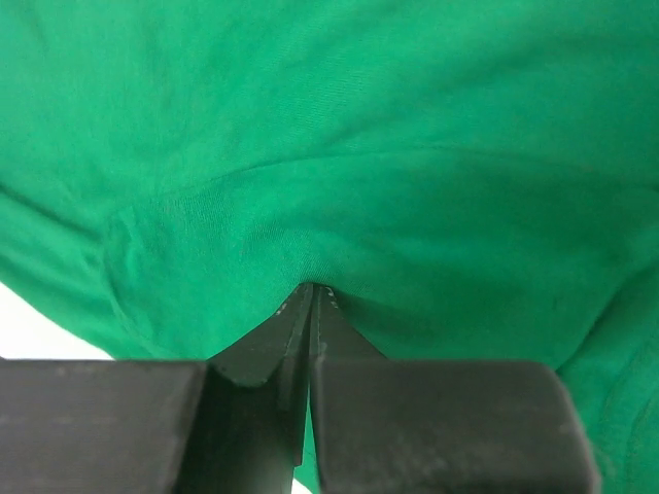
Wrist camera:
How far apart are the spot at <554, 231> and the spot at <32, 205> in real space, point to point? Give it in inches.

~11 in

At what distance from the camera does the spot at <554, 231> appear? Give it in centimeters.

~12 cm

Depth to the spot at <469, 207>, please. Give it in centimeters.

~13 cm

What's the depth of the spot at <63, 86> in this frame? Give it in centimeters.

~19 cm

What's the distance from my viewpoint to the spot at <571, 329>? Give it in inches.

~5 in

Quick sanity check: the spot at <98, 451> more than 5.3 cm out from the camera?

No

